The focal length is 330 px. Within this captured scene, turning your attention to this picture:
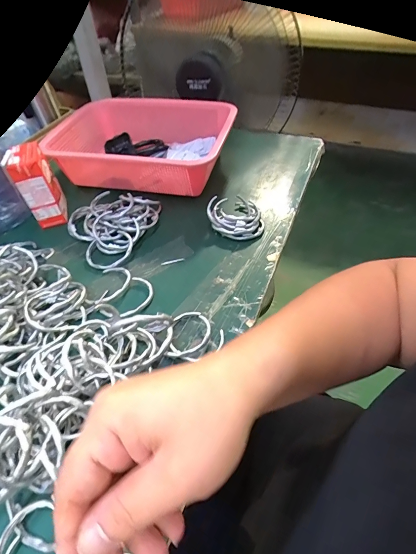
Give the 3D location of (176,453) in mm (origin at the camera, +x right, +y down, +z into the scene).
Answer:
(-13, 75, 140)

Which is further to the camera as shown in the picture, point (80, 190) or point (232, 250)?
point (80, 190)

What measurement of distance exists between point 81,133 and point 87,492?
2.057 ft

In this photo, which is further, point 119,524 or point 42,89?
point 42,89

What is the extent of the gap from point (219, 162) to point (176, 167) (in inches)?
5.34

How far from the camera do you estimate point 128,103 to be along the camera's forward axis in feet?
2.04

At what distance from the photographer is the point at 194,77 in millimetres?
634

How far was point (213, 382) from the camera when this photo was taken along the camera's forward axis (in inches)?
6.32

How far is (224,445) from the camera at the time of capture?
146mm

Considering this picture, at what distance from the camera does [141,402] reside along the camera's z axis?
14.7cm

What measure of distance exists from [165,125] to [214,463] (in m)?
0.62

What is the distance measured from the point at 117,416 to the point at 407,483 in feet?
0.48

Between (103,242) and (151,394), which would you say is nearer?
(151,394)

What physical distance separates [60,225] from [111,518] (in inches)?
17.97

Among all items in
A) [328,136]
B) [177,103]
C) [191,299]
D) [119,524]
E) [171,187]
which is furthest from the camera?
[328,136]

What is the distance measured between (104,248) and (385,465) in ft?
1.31

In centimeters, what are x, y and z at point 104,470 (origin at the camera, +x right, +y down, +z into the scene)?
(-4.5, 8.5, 14.4)

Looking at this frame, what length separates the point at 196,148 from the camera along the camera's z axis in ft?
1.89

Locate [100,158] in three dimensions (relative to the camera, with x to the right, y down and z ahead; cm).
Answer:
(-16.6, -18.1, 50.2)

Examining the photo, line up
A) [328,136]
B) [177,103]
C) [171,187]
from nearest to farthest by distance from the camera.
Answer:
[171,187]
[177,103]
[328,136]

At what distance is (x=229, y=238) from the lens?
46.5 centimetres

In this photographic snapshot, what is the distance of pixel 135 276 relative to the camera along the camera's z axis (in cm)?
42.6

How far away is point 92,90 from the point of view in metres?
0.63
